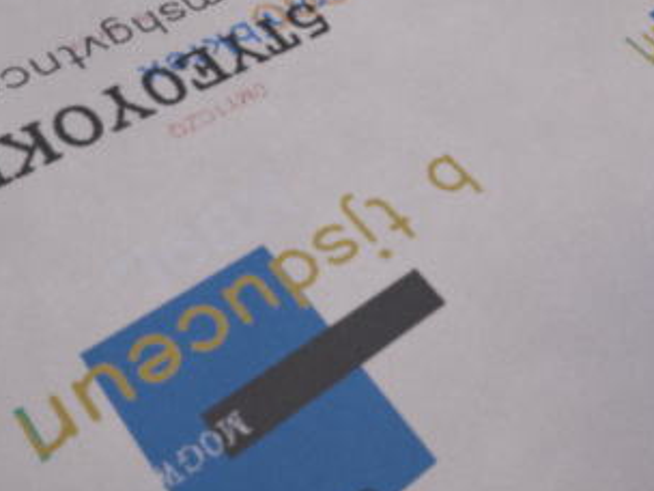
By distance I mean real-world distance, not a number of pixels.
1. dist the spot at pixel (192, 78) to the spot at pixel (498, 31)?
Approx. 3.4 inches
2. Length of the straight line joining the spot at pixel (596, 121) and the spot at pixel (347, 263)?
Approx. 3.2 inches
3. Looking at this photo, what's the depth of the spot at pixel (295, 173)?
Approx. 6.5 inches
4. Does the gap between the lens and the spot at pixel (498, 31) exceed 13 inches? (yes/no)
No
